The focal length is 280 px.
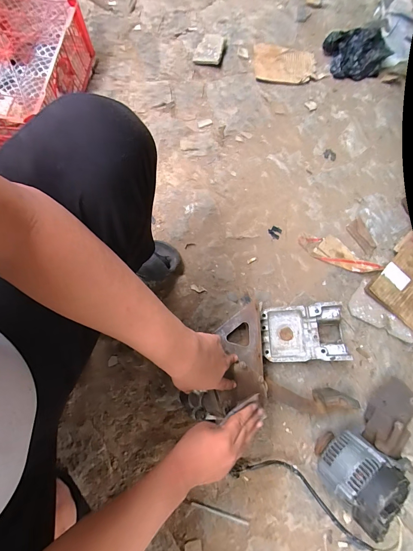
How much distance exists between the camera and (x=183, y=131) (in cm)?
83.5

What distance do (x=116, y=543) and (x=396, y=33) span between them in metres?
1.357

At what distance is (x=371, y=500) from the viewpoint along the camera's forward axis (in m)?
0.519

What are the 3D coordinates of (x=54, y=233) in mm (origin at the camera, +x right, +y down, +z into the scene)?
(-138, -38, 257)

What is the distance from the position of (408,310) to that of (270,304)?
0.335 metres

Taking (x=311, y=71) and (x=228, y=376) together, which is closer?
(x=228, y=376)

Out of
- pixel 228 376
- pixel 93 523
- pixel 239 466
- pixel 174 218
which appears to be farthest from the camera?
pixel 174 218

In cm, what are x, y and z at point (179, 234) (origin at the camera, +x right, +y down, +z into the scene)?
(-7.6, -11.6, 78.6)

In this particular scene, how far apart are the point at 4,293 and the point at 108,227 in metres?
0.151

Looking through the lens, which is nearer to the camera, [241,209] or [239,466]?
[239,466]

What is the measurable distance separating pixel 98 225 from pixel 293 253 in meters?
0.593

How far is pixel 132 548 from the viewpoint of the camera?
1.120ft

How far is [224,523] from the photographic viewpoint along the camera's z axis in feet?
2.120

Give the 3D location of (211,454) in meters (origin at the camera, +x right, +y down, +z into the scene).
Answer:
(0.008, 0.270, 0.426)

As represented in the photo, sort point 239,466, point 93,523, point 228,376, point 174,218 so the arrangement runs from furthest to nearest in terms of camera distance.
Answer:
point 174,218
point 239,466
point 228,376
point 93,523

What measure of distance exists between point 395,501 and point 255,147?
87.4 cm

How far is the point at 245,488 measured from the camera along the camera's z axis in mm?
672

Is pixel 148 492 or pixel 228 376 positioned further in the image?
pixel 228 376

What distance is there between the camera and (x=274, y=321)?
73.5 cm

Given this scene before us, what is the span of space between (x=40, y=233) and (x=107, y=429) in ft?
1.957

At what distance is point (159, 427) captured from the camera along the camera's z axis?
686mm

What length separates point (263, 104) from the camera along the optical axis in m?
0.838

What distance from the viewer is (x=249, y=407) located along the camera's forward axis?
19.69 inches
